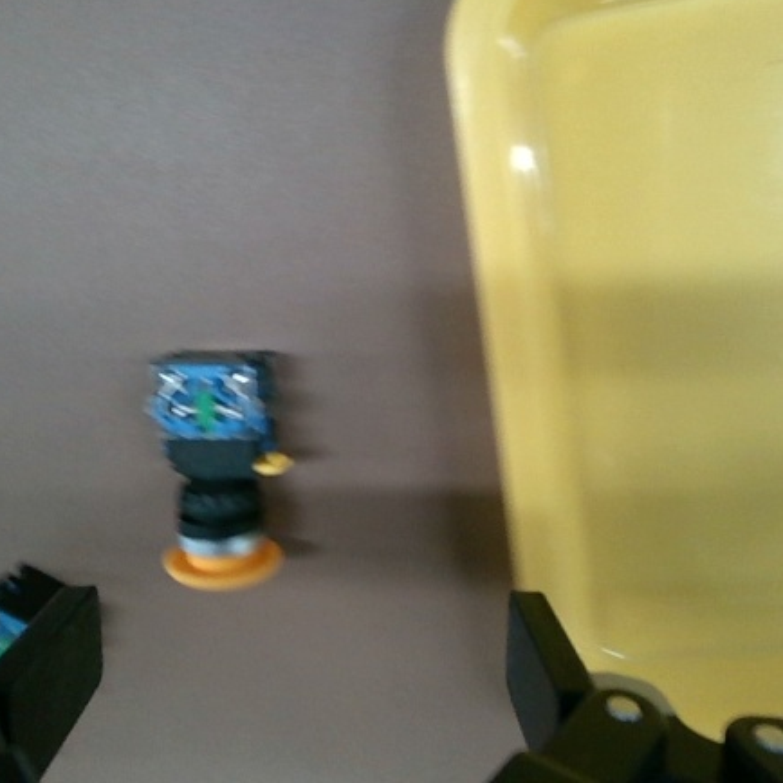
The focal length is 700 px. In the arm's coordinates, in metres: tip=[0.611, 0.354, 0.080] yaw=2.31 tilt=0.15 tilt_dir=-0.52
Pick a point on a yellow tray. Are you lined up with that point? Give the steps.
Yellow tray: at (690, 98)
Where the gripper would land: (358, 479)
Error right in the picture ≈ 0.105 m
Error up in the picture ≈ 0.127 m
Picture right, in the arm's axes = (cos(yaw), sin(yaw)) = (cos(2.31), sin(2.31)) = (-0.674, 0.739)
Picture up, in the arm's axes = (-sin(yaw), cos(yaw)) = (-0.739, -0.674)
Move = error right × picture right + error up × picture up = 0.105 × (-0.674, 0.739) + 0.127 × (-0.739, -0.674) = (-0.165, -0.008) m
New position = tip + move = (0.611, 0.354) + (-0.165, -0.008) = (0.446, 0.346) m
Length of the move = √((-0.165)² + (-0.008)²) = 0.165 m
Lined up (within 0.02 m)? 0.165 ≥ 0.02, so no
